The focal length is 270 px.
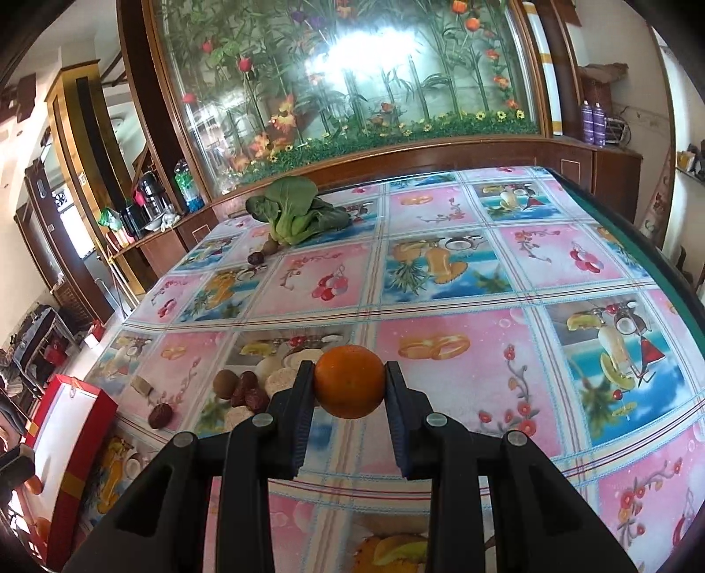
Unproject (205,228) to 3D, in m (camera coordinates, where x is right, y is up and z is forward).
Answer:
(-0.775, 0.380, 1.286)

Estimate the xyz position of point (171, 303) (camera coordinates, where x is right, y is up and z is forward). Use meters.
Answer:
(-0.282, -0.009, 0.365)

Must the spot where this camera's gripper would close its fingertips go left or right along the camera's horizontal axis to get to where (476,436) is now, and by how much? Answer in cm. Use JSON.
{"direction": "right", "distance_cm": 3.9}

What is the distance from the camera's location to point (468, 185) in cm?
38.8

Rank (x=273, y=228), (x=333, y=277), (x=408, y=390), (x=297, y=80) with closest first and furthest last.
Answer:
(x=408, y=390)
(x=333, y=277)
(x=273, y=228)
(x=297, y=80)

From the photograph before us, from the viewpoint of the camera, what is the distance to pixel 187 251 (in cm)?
128.1

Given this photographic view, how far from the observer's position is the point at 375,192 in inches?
17.75

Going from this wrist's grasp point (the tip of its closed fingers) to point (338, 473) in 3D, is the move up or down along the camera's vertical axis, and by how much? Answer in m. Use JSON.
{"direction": "down", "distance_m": 0.063}

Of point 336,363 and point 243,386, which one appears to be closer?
point 336,363

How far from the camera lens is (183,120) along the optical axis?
100.0 centimetres

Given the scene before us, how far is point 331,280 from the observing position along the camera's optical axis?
0.944ft

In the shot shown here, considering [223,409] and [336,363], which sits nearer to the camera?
[336,363]

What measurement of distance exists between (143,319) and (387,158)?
3.392 feet

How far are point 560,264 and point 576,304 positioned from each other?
6.0cm

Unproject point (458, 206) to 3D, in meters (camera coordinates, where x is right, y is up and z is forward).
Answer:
(0.159, 0.135, 0.358)

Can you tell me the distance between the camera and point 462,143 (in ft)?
3.013

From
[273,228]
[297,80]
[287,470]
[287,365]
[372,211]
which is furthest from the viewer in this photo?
[297,80]

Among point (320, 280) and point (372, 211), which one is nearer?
point (320, 280)

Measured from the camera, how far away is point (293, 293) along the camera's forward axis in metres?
0.288

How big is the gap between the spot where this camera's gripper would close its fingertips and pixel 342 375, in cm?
2.8

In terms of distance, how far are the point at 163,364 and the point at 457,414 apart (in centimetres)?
29.7

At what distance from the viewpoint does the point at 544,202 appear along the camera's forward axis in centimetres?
30.9

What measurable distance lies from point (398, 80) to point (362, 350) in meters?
1.241

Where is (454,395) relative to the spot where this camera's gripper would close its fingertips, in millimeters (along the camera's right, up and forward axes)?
(64, -23, 23)

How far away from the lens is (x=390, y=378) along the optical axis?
104mm

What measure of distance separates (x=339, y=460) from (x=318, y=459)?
13 mm

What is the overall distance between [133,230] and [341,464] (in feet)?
5.823
